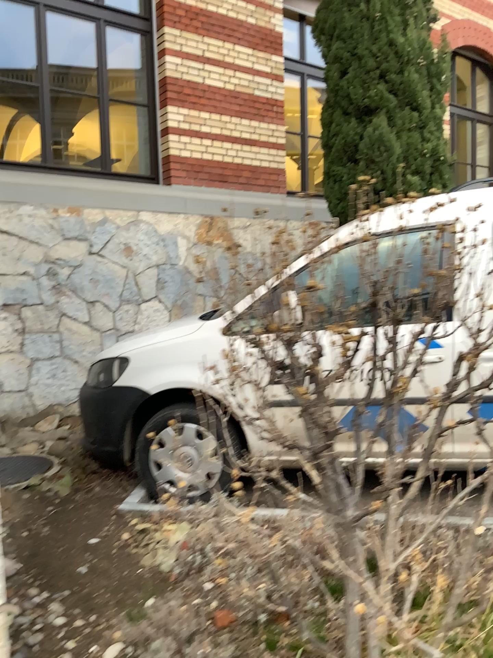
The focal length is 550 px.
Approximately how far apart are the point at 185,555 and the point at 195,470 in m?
0.59

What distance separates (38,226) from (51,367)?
1.25m

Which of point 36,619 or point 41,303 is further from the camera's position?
point 41,303

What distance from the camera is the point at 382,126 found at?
16.1ft

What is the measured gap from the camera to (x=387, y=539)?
4.75 ft

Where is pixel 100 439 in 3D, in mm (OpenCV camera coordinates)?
(-893, 723, 3354)

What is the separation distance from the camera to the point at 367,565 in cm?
197

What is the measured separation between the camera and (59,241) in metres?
4.89

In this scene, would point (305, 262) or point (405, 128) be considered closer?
point (305, 262)

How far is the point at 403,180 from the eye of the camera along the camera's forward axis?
4.97m

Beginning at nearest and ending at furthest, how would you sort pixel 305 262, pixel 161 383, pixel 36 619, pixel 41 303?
1. pixel 305 262
2. pixel 36 619
3. pixel 161 383
4. pixel 41 303

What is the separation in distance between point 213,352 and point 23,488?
4.78 feet

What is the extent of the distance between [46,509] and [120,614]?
1.19 metres

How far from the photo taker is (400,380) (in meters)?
1.46

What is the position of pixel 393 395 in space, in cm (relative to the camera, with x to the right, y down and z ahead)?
(38, 19, 141)

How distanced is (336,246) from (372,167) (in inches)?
147

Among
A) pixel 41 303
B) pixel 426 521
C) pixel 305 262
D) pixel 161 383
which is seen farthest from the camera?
pixel 41 303

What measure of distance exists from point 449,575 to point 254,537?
621 mm

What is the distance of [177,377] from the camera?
3102mm

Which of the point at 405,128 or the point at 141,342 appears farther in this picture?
the point at 405,128

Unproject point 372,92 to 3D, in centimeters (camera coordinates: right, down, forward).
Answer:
(115, -207, 494)

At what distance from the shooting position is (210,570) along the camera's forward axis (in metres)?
2.10

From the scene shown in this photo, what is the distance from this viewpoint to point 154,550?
2432mm
